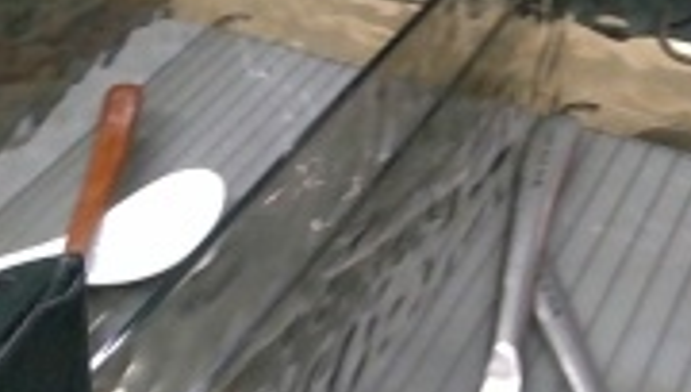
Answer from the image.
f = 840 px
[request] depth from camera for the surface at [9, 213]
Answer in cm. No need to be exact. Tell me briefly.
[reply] Approximately 33 centimetres.
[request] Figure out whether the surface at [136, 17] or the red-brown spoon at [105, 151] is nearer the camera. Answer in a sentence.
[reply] The red-brown spoon at [105, 151] is in front.
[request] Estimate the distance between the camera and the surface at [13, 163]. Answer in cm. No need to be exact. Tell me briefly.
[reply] Roughly 35 centimetres from the viewpoint.
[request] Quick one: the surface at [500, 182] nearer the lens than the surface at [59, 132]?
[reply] yes
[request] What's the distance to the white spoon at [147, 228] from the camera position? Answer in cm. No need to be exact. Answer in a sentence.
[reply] I'd say 30 centimetres.
